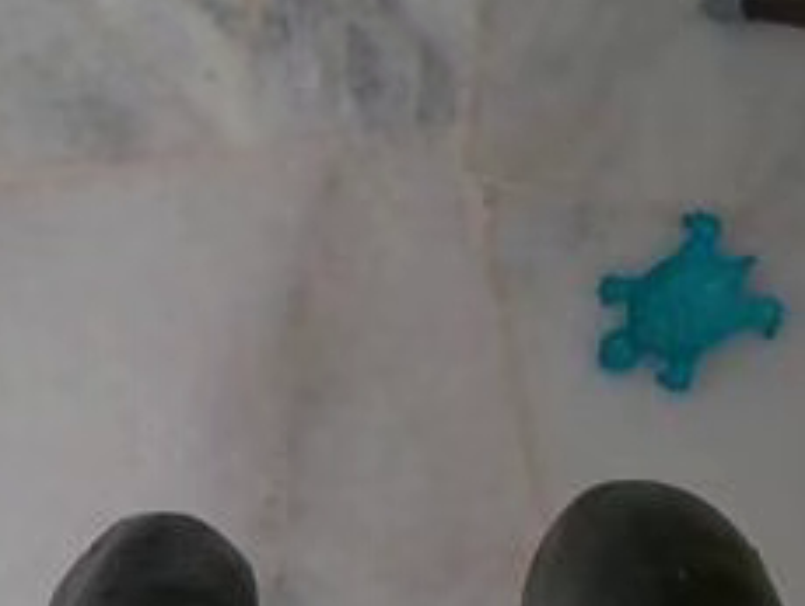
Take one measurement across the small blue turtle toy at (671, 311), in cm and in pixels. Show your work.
Real size: about 9.0 cm
Edges: (600, 356), (755, 260)
Apparent size = sqrt((755 - 600)^2 + (356 - 260)^2) = 182 px
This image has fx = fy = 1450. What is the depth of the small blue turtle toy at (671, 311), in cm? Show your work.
Depth = focal length * real size / apparent size = 1450 * 9.0 / 182 = 71.7 cm
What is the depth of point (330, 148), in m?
0.706
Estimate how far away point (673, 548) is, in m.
0.090
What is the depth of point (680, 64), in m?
0.727
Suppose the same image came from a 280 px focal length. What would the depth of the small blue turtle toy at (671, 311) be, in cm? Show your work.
Depth = focal length * real size / apparent size = 280 * 9.0 / 182 = 13.8 cm
